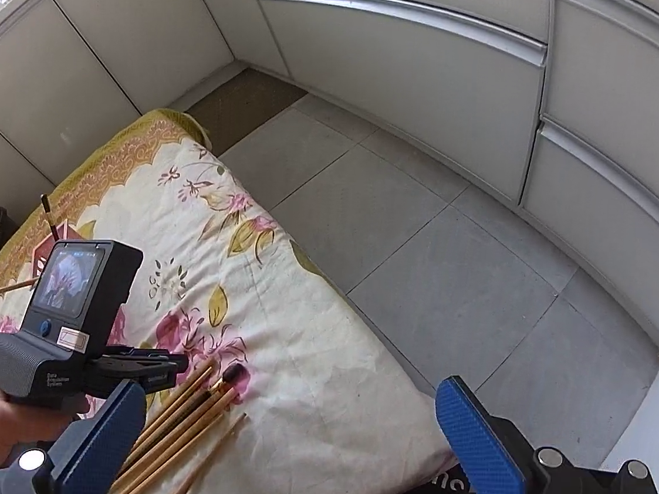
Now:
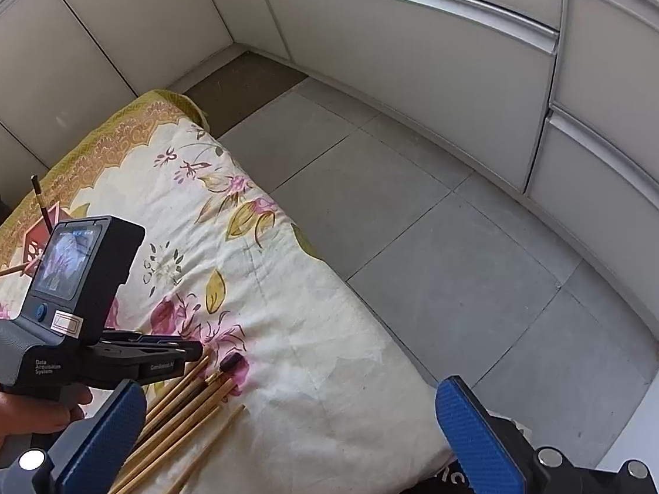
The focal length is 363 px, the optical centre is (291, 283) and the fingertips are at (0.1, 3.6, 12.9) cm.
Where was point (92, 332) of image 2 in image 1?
[96, 347]
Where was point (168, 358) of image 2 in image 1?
[162, 371]
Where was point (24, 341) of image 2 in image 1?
[30, 354]
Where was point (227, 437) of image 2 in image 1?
[229, 443]
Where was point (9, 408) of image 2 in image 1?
[16, 418]
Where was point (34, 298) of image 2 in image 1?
[37, 314]
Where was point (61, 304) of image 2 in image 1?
[66, 321]
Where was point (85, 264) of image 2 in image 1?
[90, 284]
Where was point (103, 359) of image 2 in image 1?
[106, 372]
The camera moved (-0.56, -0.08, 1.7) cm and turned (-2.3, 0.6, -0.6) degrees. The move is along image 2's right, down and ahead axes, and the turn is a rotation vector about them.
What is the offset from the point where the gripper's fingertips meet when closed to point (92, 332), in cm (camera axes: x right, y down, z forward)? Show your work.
In image 1: (96, 347)
Lens distortion: too large to triangulate
Estimated depth ≈ 18.5 cm
Right of the camera ≈ -11.5 cm
Down from the camera ≈ 2.9 cm
From the fingertips = (right, down, depth) - fingertips = (-11.5, 2.9, 18.5) - (0.1, 3.6, 12.9) = (-11.6, -0.7, 5.6) cm
Is that point where the fingertips would close? no
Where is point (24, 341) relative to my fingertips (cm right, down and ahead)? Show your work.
In image 1: (30, 354)
Lens distortion: too large to triangulate
Estimated depth ≈ 15.1 cm
Right of the camera ≈ -14.1 cm
Down from the camera ≈ 3.1 cm
From the fingertips = (right, down, depth) - fingertips = (-14.1, 3.1, 15.1) - (0.1, 3.6, 12.9) = (-14.2, -0.5, 2.2) cm
Is that point where the fingertips would close? no
